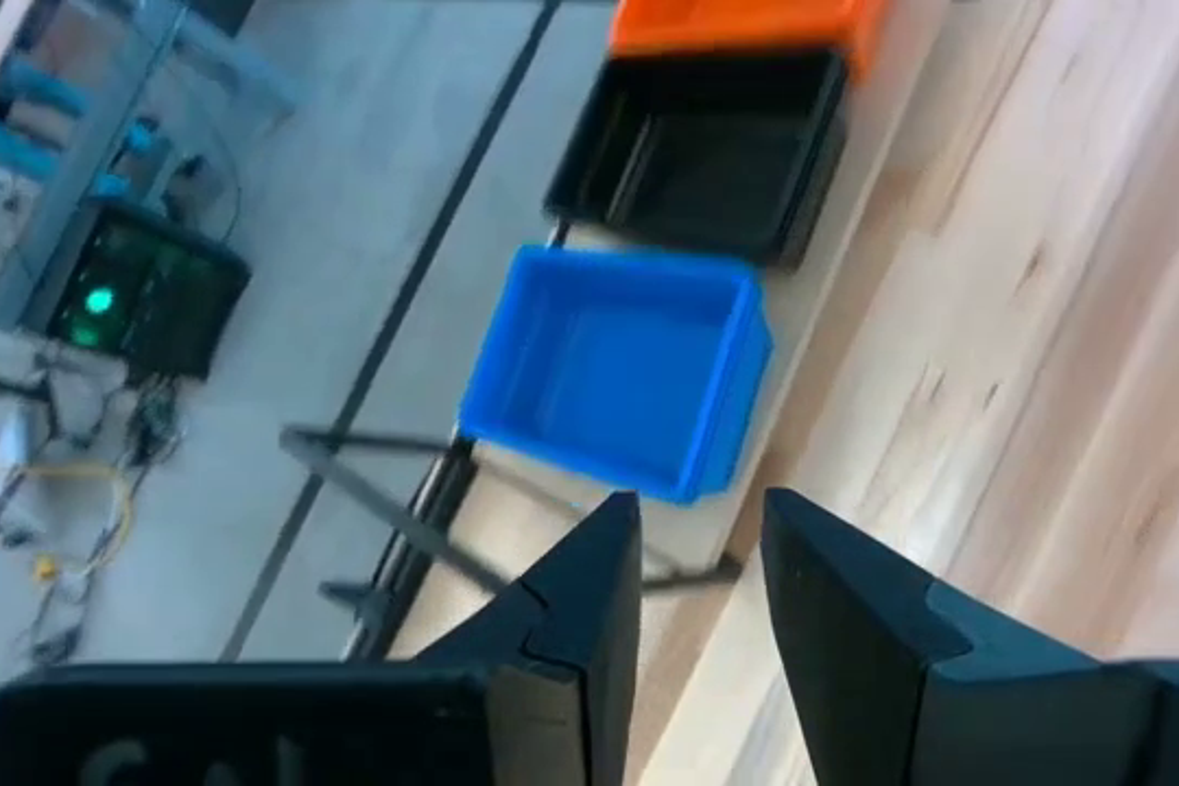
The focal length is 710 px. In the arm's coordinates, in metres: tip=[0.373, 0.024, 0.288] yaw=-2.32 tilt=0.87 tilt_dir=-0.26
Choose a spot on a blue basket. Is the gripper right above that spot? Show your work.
Blue basket: pixel (616, 394)
Spot straight below the gripper: (945, 636)
Gap right in the picture ≈ -0.158 m
Gap up in the picture ≈ 0.142 m
Picture right, in the arm's axes = (cos(yaw), sin(yaw)) = (cos(-2.32), sin(-2.32)) = (-0.681, -0.732)
Picture up, in the arm's axes = (-sin(yaw), cos(yaw)) = (0.732, -0.681)
Move = gap right × picture right + gap up × picture up = -0.158 × (-0.681, -0.732) + 0.142 × (0.732, -0.681) = (0.212, 0.019) m
Goal = tip + move = (0.373, 0.024) + (0.212, 0.019) = (0.585, 0.043) m
Length of the move = √(0.212² + 0.019²) = 0.213 m
Lined up (within 0.02 m)? 0.213 ≥ 0.02, so no
